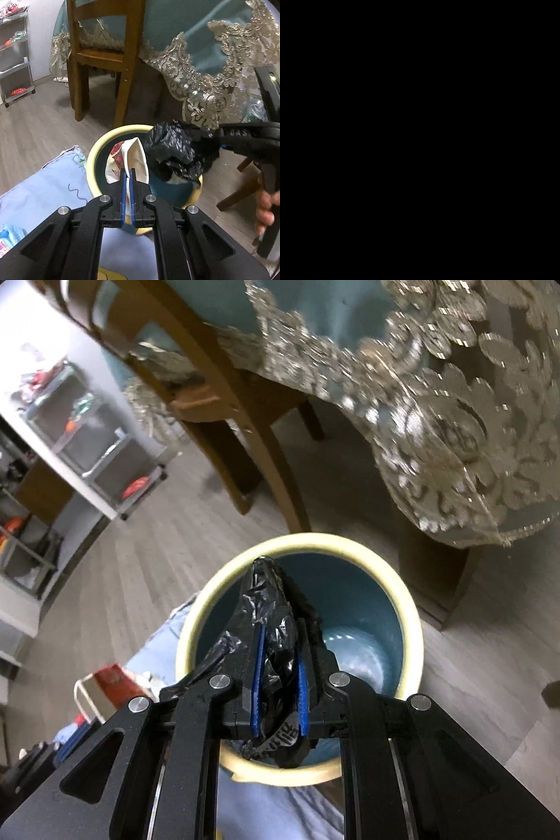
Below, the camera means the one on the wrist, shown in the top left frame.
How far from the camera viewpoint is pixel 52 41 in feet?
1.42

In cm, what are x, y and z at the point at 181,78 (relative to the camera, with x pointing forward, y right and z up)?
(31.7, 11.3, 16.1)

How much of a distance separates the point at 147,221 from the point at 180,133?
16.3cm

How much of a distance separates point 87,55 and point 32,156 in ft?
1.76

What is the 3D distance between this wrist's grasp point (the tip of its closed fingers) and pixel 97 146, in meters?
0.18

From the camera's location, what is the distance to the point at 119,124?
1.747ft

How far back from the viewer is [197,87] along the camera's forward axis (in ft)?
0.96

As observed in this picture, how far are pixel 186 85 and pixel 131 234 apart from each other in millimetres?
364

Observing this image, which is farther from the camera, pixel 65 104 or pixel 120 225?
pixel 65 104

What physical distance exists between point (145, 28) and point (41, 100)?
97.9 cm

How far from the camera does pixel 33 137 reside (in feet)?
1.88

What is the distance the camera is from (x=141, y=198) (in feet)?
0.27

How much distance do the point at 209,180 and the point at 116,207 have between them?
26.12 inches

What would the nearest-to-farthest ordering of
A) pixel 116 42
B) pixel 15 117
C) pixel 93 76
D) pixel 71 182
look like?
1. pixel 71 182
2. pixel 116 42
3. pixel 15 117
4. pixel 93 76

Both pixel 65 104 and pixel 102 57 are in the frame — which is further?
pixel 65 104

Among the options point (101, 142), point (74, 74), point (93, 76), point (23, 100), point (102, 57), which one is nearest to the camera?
point (101, 142)

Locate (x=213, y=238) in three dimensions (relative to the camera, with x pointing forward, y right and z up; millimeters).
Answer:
(46, 40, -50)

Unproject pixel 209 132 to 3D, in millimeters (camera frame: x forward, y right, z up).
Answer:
(172, 100, 10)

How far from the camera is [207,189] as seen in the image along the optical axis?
555mm

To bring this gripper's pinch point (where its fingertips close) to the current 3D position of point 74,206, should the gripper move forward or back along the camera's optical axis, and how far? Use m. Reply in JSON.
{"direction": "forward", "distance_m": 0.077}

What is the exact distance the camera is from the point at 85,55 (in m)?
0.44

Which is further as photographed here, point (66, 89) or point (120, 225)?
point (66, 89)

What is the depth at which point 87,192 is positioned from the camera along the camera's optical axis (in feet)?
0.75

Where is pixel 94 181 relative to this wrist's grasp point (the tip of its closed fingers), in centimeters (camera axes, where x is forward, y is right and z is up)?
(10.1, -7.2, -4.2)

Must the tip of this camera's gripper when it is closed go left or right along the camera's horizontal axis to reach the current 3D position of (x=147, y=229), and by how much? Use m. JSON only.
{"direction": "right", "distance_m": 0.029}

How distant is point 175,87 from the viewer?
0.37 metres

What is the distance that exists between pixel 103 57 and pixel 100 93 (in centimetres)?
61.7
